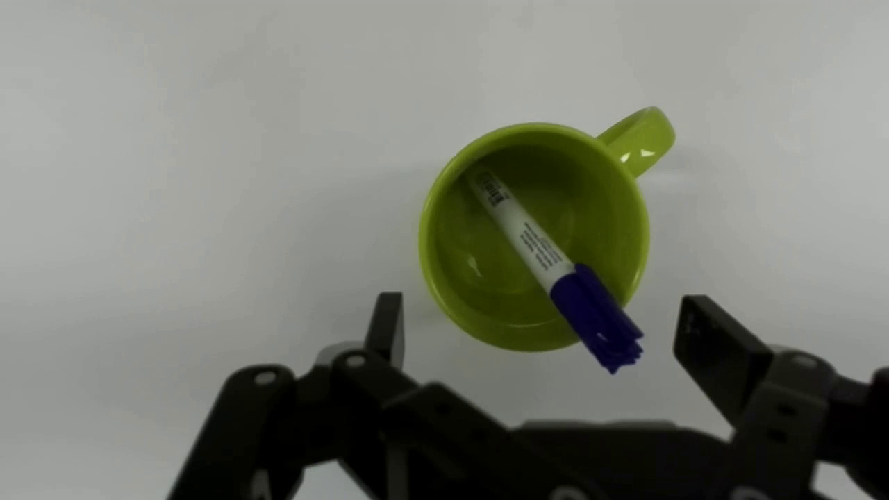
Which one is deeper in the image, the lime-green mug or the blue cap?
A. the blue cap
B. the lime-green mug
B. the lime-green mug
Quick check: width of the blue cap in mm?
18 millimeters
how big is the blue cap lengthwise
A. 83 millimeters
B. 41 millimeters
B. 41 millimeters
